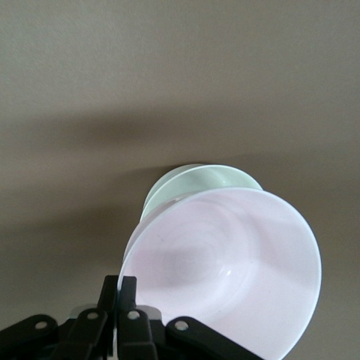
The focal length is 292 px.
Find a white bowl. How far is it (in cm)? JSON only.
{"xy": [197, 182], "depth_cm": 27.0}
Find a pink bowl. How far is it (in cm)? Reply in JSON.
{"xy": [225, 270], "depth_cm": 21.2}
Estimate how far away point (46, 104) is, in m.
0.24
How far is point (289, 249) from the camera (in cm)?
17.7
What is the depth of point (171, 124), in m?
0.26
